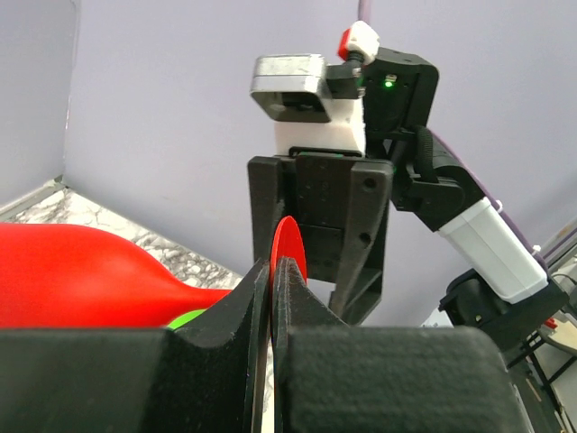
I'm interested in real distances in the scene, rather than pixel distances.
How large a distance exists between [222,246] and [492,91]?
652 millimetres

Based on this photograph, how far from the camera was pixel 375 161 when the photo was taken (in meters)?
0.207

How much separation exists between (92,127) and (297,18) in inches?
20.14

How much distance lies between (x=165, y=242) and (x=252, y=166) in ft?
2.216

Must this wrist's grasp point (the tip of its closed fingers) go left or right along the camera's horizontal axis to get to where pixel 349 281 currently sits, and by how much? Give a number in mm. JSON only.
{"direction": "right", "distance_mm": 41}

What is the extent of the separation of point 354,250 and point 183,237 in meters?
0.729

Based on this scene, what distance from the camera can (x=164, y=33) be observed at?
65.3 centimetres

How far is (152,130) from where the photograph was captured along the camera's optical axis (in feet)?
2.487

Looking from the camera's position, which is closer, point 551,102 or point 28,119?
point 551,102

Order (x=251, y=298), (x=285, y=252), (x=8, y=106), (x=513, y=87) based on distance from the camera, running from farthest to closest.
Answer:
1. (x=8, y=106)
2. (x=513, y=87)
3. (x=285, y=252)
4. (x=251, y=298)

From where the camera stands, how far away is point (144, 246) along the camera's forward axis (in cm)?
79.5

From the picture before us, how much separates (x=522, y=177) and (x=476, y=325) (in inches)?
14.15

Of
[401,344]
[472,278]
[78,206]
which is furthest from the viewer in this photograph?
[78,206]

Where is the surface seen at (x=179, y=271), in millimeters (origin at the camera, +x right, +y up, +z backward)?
(-249, -113, -784)

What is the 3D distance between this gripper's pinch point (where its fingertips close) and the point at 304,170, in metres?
0.094

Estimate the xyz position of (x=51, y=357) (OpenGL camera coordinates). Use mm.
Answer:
(-22, -12, -32)

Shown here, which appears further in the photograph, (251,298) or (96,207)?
(96,207)

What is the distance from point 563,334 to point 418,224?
1.927 m

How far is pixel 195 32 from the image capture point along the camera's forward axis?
641 mm

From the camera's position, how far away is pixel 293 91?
187 mm

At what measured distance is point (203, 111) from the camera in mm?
715

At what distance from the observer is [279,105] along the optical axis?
208 mm

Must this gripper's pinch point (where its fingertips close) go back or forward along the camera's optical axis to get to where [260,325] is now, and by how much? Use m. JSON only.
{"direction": "back", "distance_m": 0.062}

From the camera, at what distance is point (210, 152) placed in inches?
29.81

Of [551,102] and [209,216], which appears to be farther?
[209,216]

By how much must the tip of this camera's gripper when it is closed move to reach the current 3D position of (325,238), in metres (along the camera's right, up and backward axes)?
(0.030, 0.006, -0.098)

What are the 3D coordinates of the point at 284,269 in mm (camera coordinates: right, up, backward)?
(-3, -17, -126)
